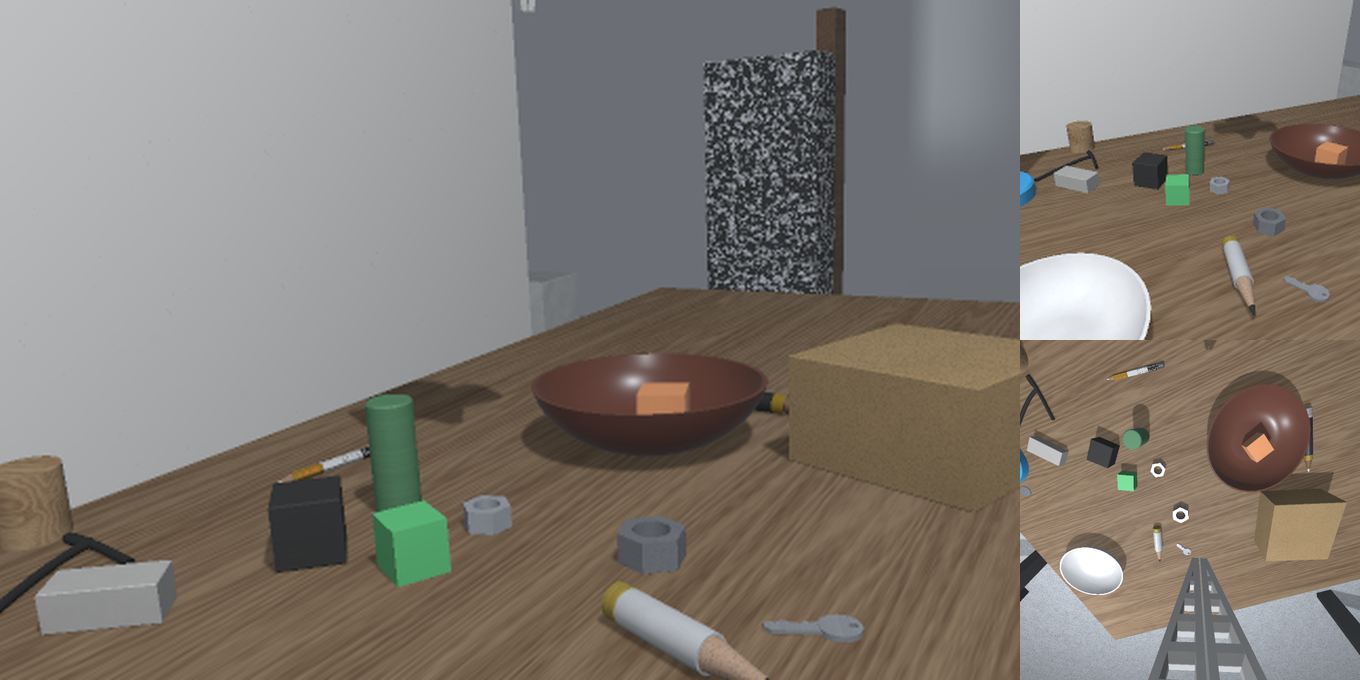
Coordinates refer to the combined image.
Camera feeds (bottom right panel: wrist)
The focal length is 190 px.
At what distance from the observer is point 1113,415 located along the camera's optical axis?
33.2 cm

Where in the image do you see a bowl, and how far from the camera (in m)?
[1251,419], 0.337 m

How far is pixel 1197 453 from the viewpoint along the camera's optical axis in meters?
0.36

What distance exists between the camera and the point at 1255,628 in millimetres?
2027

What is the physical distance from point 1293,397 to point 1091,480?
386 mm

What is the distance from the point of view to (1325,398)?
33.0 cm

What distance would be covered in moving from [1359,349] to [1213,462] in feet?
0.92

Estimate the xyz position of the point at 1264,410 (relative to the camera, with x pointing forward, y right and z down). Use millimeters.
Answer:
(327, 127, -171)

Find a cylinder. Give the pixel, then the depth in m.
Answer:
(1136,437), 0.283 m

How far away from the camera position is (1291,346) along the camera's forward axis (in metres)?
0.30

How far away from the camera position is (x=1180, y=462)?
0.37m

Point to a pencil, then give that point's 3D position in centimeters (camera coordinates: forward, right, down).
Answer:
(1137, 371), at (29.9, -8.5, -22.3)

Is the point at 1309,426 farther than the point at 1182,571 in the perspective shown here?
No

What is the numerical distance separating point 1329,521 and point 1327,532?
0.90 inches

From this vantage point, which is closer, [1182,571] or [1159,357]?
[1159,357]

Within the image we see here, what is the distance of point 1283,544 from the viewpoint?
1.218 feet

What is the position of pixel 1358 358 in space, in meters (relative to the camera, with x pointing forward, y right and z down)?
(0.307, 0.269, -0.241)

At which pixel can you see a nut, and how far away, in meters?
[1155,472], 0.369 meters

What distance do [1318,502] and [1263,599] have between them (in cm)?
33.3

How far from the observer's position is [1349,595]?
183.5 centimetres

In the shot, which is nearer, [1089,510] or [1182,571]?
[1089,510]

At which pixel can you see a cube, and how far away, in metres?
[1258, 447], 0.325 metres
